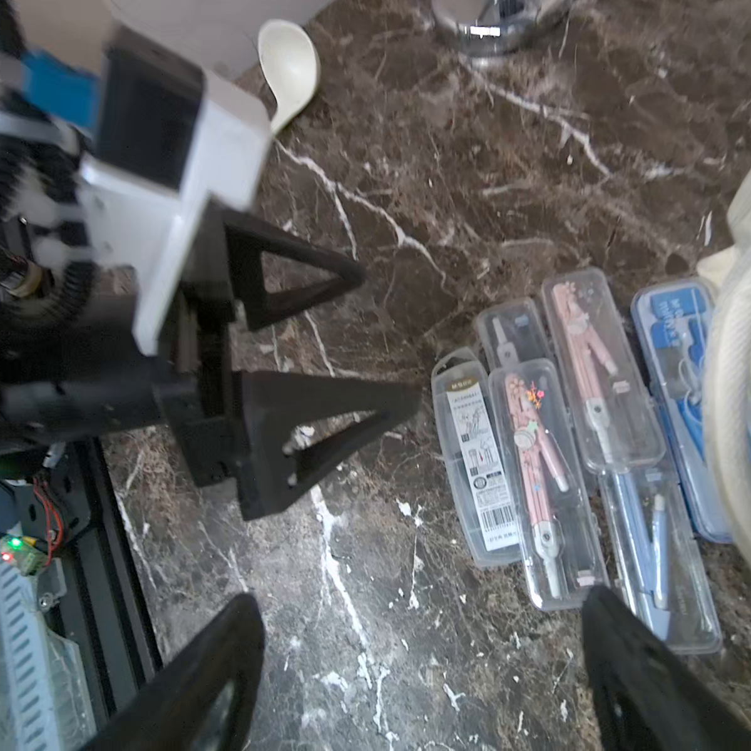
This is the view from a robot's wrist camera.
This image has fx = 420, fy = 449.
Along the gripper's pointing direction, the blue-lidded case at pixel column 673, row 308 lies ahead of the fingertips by 21.2 cm.
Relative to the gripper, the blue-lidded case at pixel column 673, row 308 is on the right.
